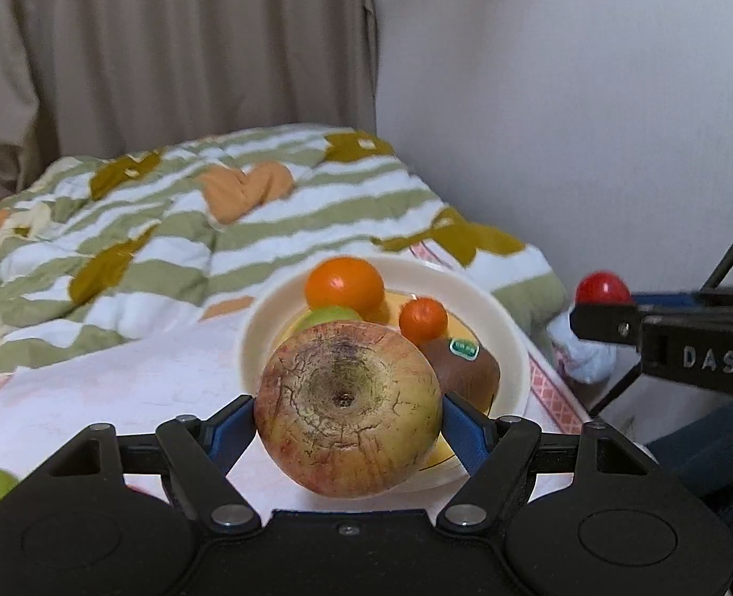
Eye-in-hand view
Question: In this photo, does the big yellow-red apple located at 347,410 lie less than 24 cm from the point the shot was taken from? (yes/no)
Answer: yes

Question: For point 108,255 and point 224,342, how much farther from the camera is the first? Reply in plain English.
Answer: It's 32.5 cm deeper.

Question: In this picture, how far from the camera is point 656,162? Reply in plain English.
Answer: Its depth is about 49.1 cm.

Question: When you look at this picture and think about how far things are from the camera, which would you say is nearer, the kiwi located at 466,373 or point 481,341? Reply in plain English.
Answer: That's the kiwi located at 466,373.

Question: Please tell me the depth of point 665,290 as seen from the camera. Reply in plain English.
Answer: It's about 53.9 cm away.

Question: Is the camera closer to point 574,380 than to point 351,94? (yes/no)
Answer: yes

